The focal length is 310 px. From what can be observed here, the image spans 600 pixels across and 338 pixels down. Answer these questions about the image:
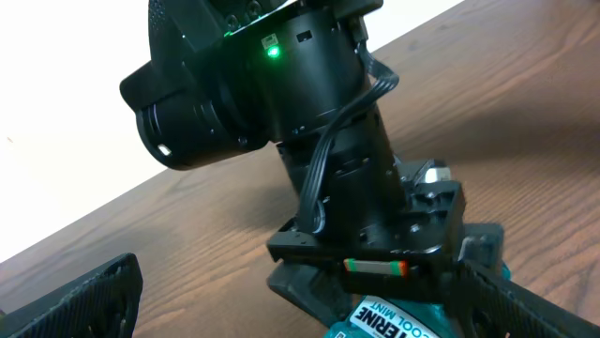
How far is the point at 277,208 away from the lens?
37.0 centimetres

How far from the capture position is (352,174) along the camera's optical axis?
5.12 inches

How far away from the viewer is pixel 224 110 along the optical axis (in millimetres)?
137

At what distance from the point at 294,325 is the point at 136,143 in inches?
17.87

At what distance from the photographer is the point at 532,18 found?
524 mm

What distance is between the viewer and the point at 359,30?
0.443ft

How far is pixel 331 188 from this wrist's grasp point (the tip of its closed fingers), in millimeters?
48

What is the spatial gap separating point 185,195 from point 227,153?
35.9 centimetres

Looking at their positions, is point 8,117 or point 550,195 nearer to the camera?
point 550,195

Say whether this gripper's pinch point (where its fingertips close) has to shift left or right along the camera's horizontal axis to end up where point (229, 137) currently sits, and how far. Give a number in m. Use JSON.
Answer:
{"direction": "left", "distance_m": 0.033}

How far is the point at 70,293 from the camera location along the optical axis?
0.211ft

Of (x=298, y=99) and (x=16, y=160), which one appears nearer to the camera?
(x=298, y=99)

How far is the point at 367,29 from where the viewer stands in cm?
64.7

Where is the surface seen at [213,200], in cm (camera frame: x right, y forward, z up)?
(-12.8, 43.6, -4.5)

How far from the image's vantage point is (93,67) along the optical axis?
0.476 metres

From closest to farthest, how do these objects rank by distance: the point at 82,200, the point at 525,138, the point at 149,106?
the point at 149,106 < the point at 525,138 < the point at 82,200

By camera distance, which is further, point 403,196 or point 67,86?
point 67,86

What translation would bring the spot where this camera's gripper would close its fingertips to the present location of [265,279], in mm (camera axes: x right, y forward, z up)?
(-35, 198, -72)

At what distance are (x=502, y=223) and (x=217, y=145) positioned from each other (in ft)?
0.782

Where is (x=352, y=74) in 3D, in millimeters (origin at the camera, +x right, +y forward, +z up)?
(21, 128, 40)

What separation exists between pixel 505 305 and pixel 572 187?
26.3 cm

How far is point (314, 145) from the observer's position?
13.2 centimetres

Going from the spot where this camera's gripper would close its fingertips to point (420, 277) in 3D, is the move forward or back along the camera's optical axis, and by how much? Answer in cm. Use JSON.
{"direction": "forward", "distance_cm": 2.4}

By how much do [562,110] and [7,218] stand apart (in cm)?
81.1

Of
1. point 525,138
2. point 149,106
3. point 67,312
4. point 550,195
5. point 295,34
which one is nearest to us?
point 67,312

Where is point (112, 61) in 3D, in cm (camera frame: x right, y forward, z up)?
(-30.6, 48.3, 17.3)

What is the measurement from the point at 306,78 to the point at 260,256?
23.9 cm
